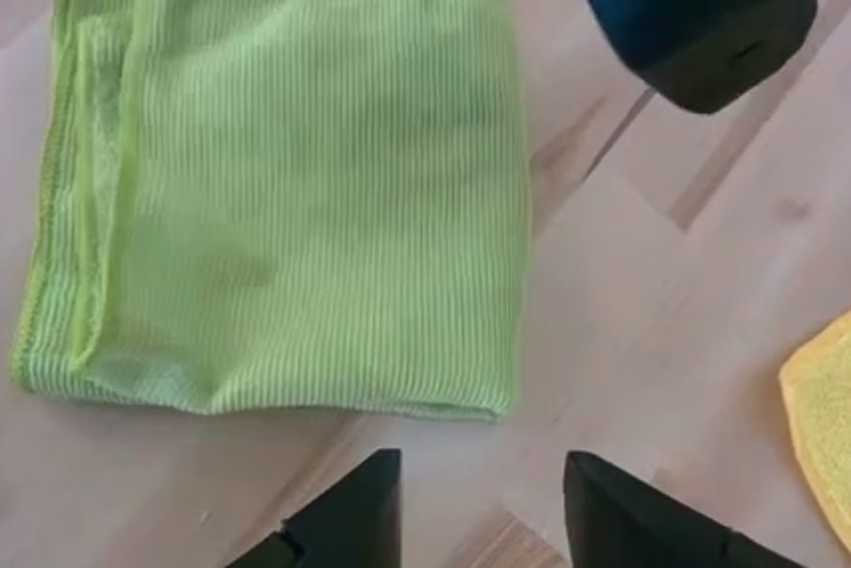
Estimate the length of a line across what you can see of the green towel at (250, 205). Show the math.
Physical size ≈ 16.0 cm
Edges: (41, 202), (529, 210)
Size in the image = √((529 - 41)² + (210 - 202)²) = 488 px
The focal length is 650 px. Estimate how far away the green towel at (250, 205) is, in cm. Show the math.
Distance = focal length · physical size / size in the image = 650 · 16.0 / 488 = 21.3 cm
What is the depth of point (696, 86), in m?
0.115
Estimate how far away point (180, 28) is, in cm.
21.9
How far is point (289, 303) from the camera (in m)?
0.213
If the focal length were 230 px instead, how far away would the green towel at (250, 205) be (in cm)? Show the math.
Distance = focal length · physical size / size in the image = 230 · 16.0 / 488 = 7.5 cm
